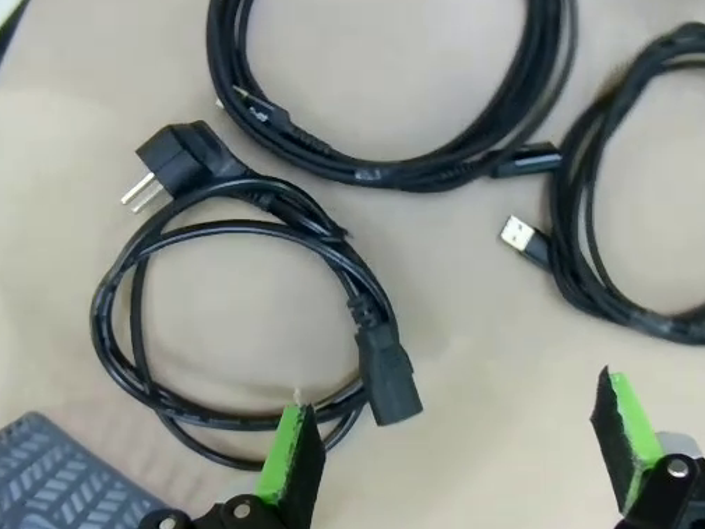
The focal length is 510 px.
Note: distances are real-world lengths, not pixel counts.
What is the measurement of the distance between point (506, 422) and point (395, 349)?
0.088m

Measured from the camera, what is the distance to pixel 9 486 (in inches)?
8.97

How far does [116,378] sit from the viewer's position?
251 millimetres

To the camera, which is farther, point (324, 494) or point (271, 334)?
point (324, 494)

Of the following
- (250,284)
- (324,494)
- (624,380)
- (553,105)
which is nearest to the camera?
(624,380)

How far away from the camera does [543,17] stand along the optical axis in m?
0.200

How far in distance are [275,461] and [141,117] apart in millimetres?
198

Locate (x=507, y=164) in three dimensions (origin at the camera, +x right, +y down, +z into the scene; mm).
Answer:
(68, -44, 213)

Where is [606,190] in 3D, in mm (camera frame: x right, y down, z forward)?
(124, -36, 225)

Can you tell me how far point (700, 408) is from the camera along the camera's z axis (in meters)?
0.246

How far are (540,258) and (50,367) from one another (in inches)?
11.77

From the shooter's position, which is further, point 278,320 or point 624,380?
point 278,320

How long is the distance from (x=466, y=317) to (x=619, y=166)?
0.351ft

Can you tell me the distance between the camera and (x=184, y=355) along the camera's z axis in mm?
270

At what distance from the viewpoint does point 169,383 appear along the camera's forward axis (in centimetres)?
27.6

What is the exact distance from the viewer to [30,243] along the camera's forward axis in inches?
10.45

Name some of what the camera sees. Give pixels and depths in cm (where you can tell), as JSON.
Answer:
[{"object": "round plug", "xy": [184, 161], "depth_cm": 21.3}, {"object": "grey mesh basket", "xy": [3, 501]}]

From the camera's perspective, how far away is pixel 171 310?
0.264m
